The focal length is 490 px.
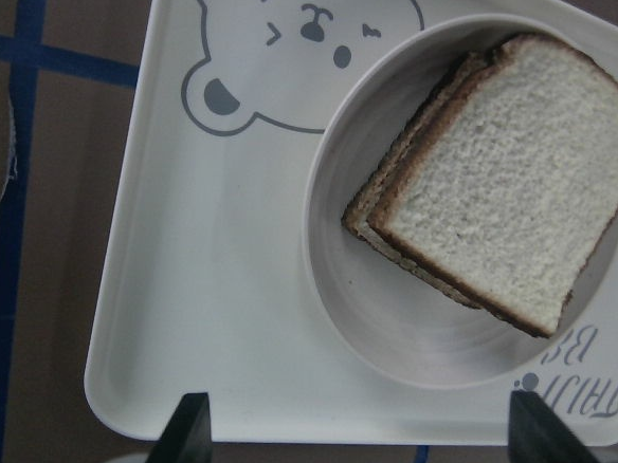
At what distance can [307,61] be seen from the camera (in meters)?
0.235

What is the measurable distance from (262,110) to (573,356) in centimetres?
26.5

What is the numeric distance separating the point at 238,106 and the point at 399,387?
0.184 m

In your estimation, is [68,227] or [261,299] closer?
[68,227]

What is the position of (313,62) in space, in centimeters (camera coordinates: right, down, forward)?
(0.2, -8.1, 23.6)

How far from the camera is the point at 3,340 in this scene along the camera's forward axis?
22.0 centimetres

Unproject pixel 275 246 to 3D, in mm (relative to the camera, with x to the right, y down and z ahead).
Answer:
(-17, 8, 249)

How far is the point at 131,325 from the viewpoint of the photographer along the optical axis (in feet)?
0.768

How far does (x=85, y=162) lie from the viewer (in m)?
0.215

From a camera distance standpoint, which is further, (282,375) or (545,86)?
(282,375)

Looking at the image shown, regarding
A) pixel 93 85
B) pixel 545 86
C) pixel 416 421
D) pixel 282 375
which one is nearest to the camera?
pixel 93 85

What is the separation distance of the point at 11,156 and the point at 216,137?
85 mm

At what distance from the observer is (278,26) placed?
0.227 m

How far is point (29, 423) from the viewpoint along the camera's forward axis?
231 millimetres

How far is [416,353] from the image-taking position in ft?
0.947

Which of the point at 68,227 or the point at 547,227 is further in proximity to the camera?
the point at 547,227

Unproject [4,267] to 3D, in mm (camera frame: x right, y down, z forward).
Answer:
(-132, 16, 214)

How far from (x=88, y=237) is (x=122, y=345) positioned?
5.4 centimetres

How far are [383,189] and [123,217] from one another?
12.1 cm

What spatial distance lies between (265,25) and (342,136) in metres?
0.063

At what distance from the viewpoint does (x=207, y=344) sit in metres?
0.248

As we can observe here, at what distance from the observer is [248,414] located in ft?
0.861

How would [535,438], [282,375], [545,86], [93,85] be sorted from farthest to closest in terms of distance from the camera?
[282,375]
[545,86]
[93,85]
[535,438]
